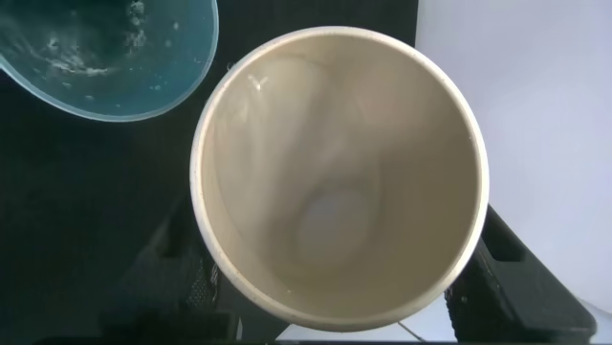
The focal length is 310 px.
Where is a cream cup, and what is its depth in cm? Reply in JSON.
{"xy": [339, 172], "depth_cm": 12.0}
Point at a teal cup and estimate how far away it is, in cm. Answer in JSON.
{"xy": [115, 57], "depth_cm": 17.4}
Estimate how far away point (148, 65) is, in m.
0.153
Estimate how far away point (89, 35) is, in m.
0.167
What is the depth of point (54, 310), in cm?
22.1
